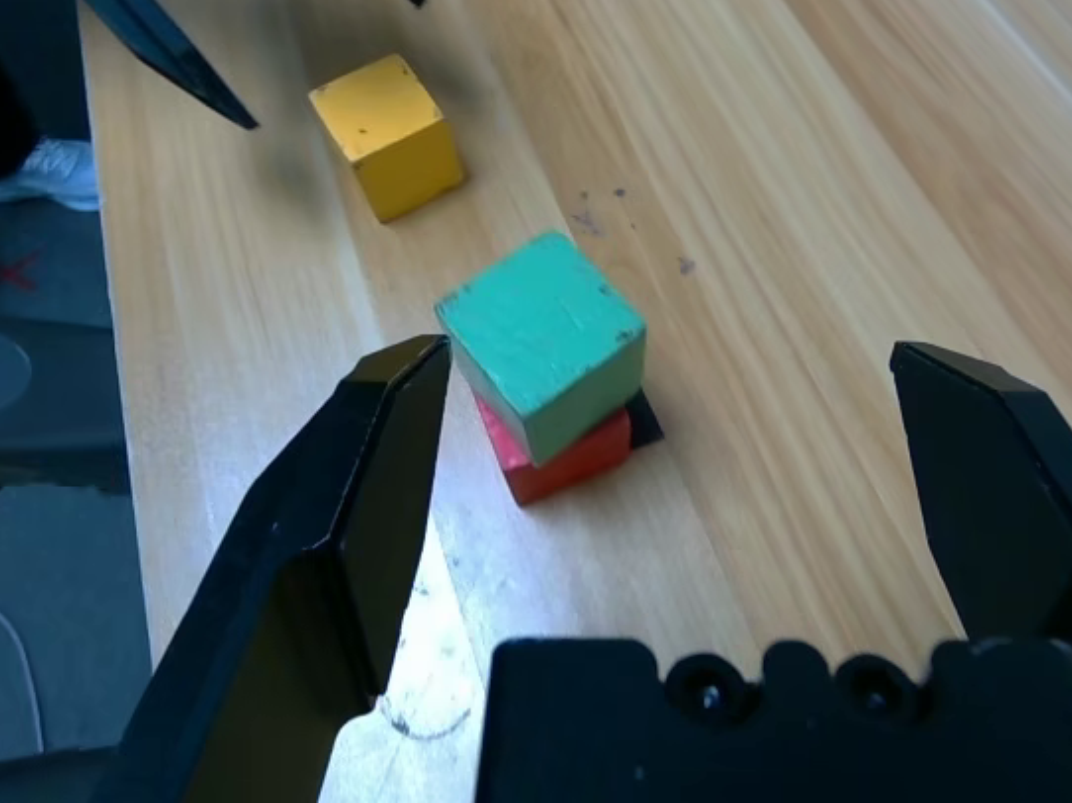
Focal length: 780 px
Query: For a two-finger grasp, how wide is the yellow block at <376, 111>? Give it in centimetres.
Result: It's about 3.8 centimetres across.
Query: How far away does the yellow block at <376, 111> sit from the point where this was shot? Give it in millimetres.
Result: Roughly 291 millimetres.
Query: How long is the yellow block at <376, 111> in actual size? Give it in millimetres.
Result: I make the yellow block at <376, 111> about 55 millimetres.
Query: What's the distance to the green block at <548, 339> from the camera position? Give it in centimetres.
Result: I'd estimate 20.2 centimetres.
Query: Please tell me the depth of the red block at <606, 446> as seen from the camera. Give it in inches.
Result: 9.5 inches from the camera.
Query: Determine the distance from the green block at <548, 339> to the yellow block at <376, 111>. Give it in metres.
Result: Estimated: 0.141 metres.
